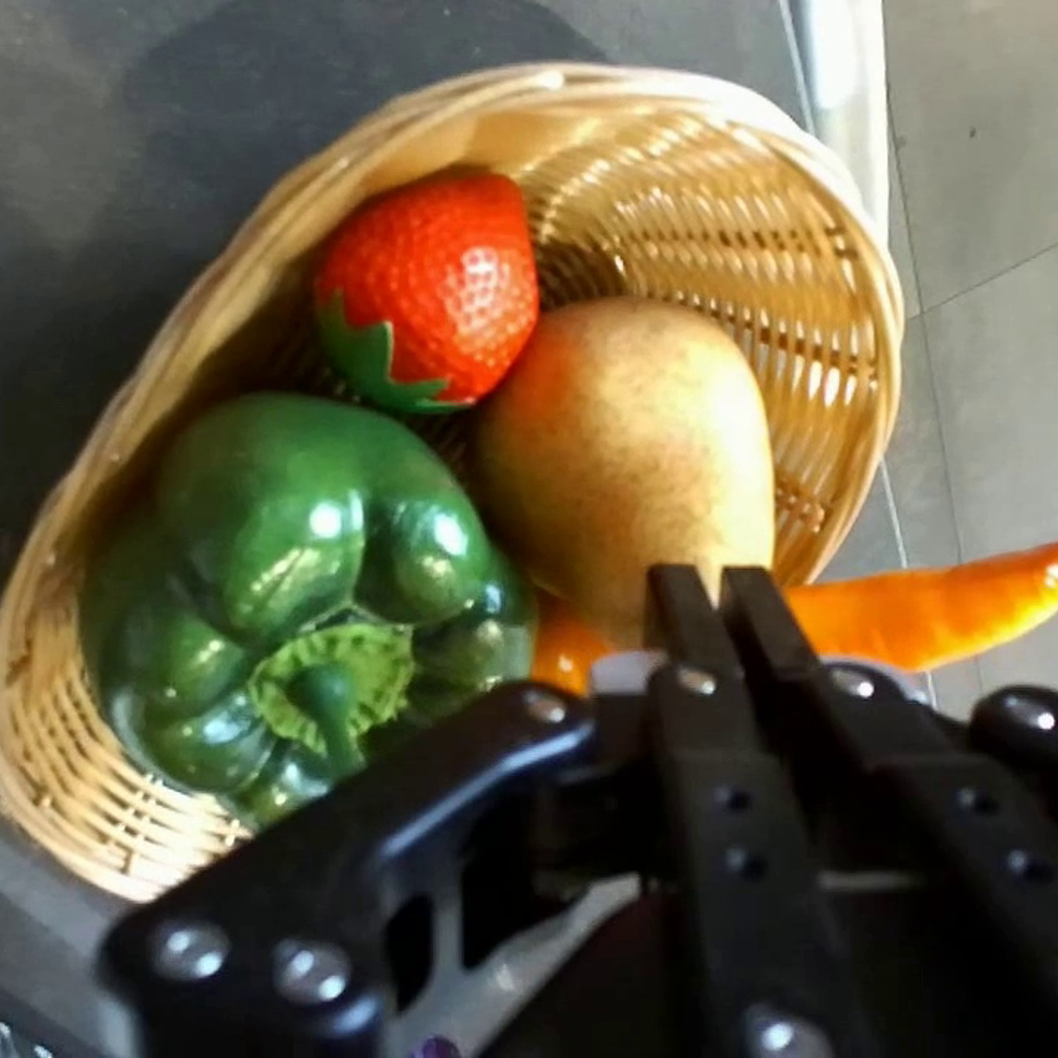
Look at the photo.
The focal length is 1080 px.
Can I get the width of the strawberry? Tell me briefly.
It measures about 4.2 cm.
